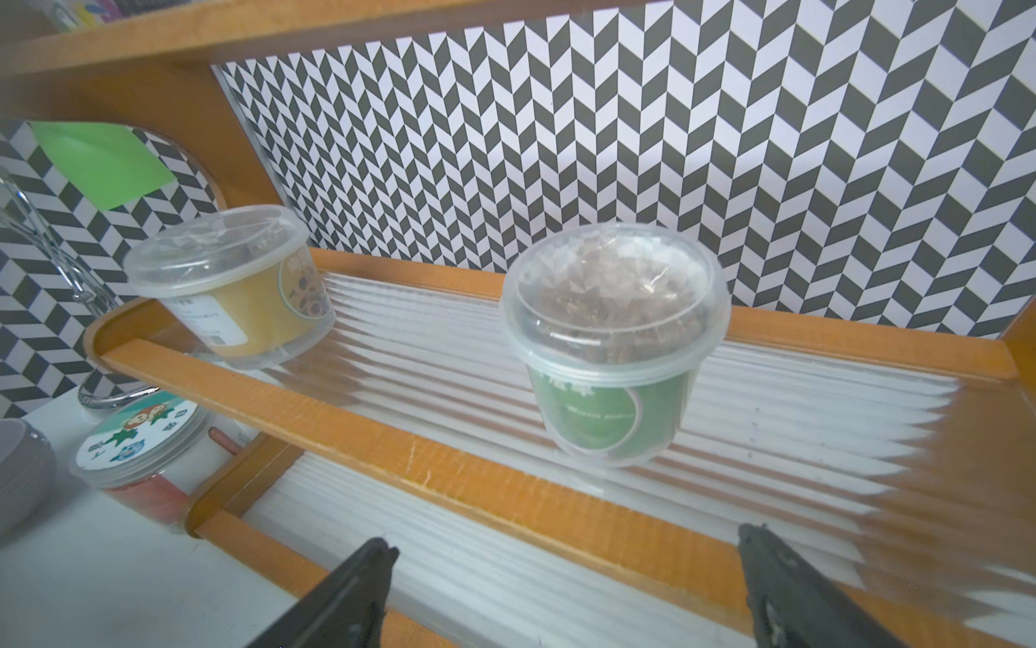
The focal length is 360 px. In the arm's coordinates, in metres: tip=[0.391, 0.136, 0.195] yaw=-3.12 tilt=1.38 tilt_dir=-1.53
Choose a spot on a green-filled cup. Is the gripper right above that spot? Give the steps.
Green-filled cup: pixel (617, 298)
Spot straight below the gripper: (559, 580)
Offset right in the picture ≈ 0.023 m
Offset up in the picture ≈ 0.057 m
Picture right, in the arm's axes = (cos(yaw), sin(yaw)) = (cos(-3.12), sin(-3.12)) = (-1.000, -0.022)
Picture up, in the arm's axes = (-sin(yaw), cos(yaw)) = (0.022, -1.000)
Move = offset right × picture right + offset up × picture up = 0.023 × (-1.000, -0.022) + 0.057 × (0.022, -1.000) = (-0.022, -0.058) m
Goal = tip + move = (0.391, 0.136) + (-0.022, -0.058) = (0.369, 0.078) m
Length of the move = √((-0.022)² + (-0.058)²) = 0.062 m
Lined up (within 0.02 m)? 0.062 ≥ 0.02, so no
